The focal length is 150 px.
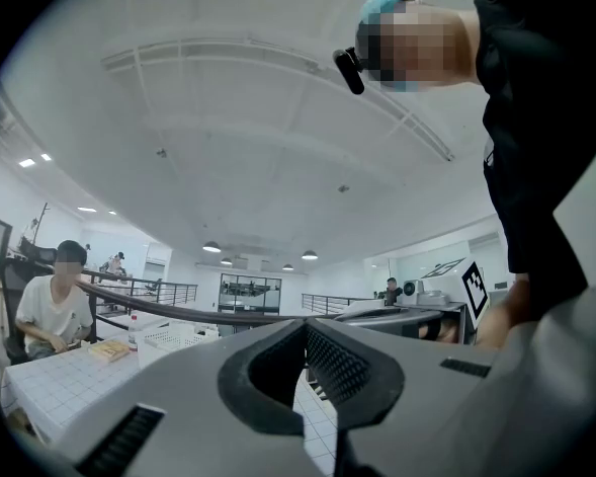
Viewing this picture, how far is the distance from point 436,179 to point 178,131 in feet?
16.10

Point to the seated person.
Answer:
[50,314]

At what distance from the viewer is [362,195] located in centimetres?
373.1

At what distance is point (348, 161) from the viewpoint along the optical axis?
8.787ft

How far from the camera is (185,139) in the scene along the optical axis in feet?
7.34

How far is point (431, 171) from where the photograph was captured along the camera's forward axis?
7.592 feet

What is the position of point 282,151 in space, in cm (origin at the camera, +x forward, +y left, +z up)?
(266.8, 28.9, 164.9)

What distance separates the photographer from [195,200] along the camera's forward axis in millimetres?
4034

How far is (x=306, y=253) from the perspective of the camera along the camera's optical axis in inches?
190.73

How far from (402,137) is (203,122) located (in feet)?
10.90

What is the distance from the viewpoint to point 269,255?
758.5cm

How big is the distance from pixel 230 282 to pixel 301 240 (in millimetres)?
4393

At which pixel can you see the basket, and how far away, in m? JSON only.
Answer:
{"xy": [171, 336], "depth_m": 0.616}

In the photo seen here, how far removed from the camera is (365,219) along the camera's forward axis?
4037mm

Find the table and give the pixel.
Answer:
[57,384]

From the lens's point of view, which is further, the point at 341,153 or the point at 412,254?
the point at 412,254

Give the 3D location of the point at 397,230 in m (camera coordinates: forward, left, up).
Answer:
(3.123, -2.255, 0.191)

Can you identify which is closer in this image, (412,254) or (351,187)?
(351,187)

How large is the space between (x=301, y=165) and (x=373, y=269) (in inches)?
154.59

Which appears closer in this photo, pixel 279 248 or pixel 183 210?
pixel 183 210
